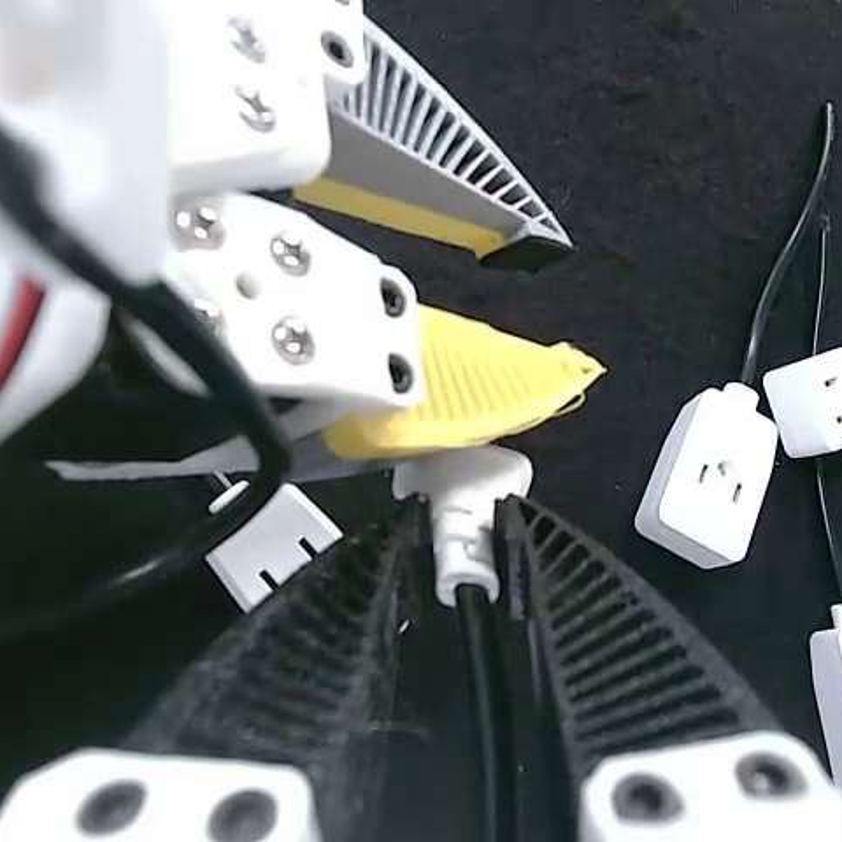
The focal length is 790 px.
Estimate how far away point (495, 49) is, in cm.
26.3
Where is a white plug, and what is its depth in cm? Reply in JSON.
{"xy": [700, 504], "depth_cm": 22.6}
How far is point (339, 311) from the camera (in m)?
0.093
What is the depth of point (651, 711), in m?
0.085
